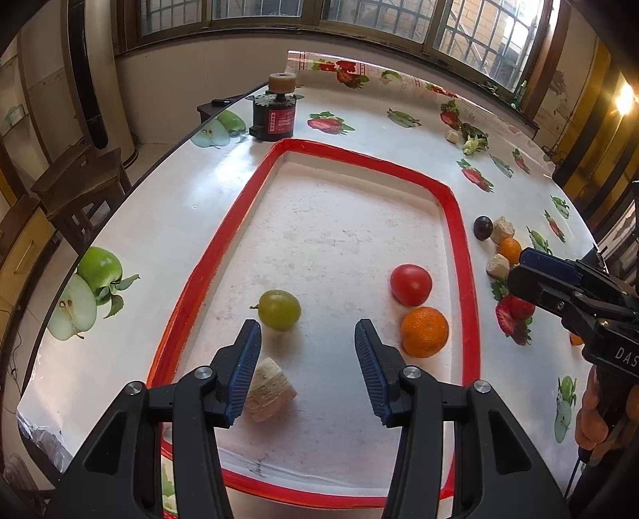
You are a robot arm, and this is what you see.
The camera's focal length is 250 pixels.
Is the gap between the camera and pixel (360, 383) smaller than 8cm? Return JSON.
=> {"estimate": false}
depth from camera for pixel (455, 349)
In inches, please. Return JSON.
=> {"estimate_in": 6.5}
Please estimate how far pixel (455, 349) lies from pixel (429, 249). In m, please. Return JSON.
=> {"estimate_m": 0.103}
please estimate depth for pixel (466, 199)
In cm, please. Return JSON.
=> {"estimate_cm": 29.1}
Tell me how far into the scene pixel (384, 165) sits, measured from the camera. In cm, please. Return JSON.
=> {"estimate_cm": 25.2}
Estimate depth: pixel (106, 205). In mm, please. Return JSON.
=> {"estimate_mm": 1122}
